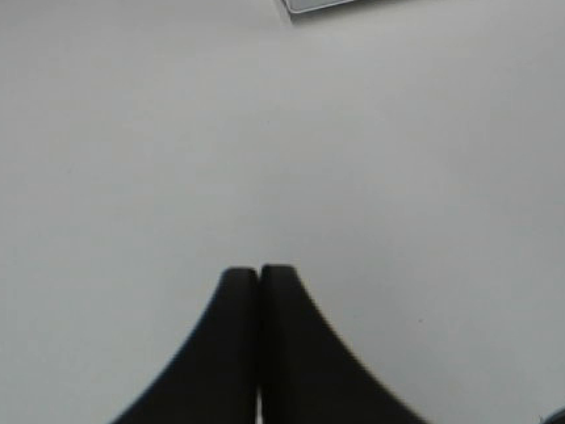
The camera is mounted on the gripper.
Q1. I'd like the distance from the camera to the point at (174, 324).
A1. Roughly 38.2 centimetres from the viewpoint.

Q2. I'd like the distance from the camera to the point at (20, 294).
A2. Roughly 40.2 centimetres from the viewpoint.

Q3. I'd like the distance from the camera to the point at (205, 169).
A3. Roughly 43.9 centimetres from the viewpoint.

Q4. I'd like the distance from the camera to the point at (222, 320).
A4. Roughly 9.6 centimetres from the viewpoint.

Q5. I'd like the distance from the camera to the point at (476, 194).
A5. Roughly 40.8 centimetres from the viewpoint.

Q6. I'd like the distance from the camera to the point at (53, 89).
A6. Roughly 49.5 centimetres from the viewpoint.

